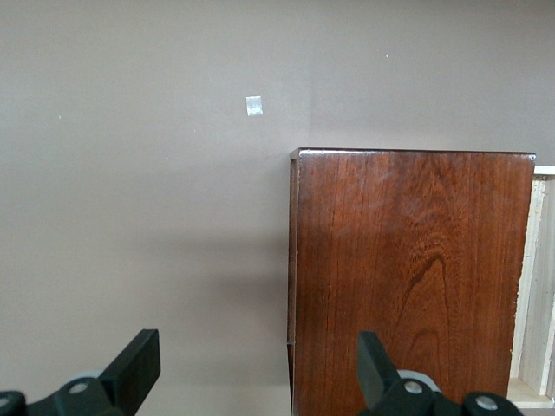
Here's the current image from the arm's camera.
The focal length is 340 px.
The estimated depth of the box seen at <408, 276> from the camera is 0.372 m.
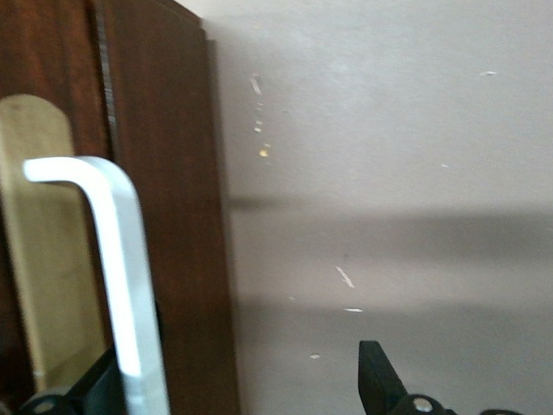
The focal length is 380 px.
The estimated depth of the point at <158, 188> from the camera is 0.194 m.
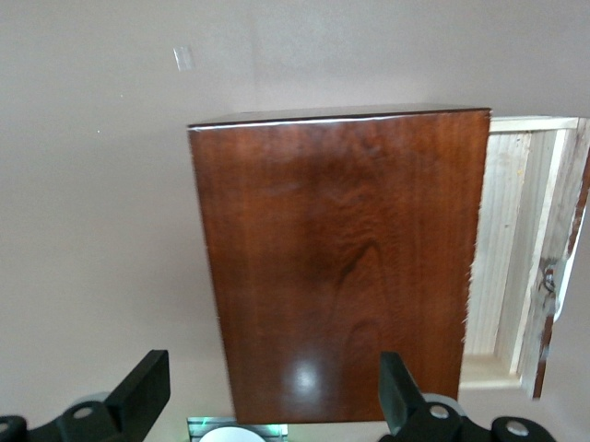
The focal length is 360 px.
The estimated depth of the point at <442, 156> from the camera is 0.305 m.
